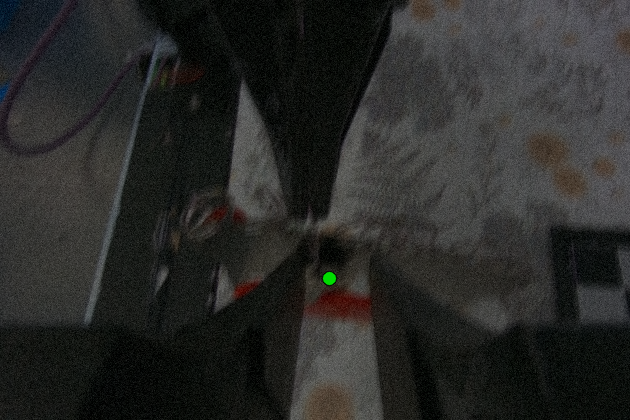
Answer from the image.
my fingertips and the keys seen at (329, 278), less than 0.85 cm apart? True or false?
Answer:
False
